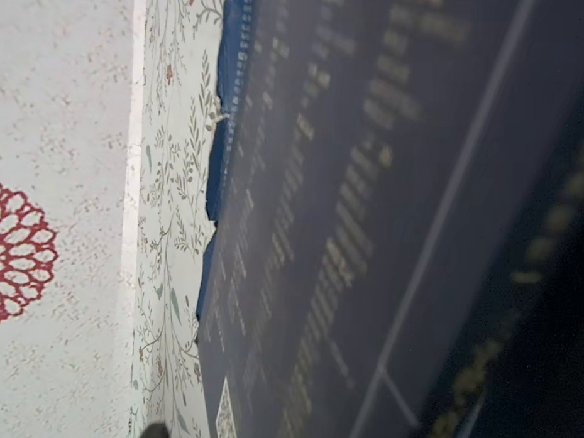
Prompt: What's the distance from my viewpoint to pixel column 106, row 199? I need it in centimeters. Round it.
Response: 47

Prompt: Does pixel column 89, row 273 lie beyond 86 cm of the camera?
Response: no

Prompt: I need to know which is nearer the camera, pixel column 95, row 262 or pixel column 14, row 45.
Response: pixel column 14, row 45

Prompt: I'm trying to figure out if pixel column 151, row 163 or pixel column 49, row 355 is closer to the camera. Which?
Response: pixel column 151, row 163

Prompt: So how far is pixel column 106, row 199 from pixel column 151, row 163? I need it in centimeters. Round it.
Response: 11

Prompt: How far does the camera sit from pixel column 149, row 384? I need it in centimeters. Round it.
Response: 45

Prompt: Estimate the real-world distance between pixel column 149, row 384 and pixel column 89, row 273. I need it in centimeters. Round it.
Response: 15

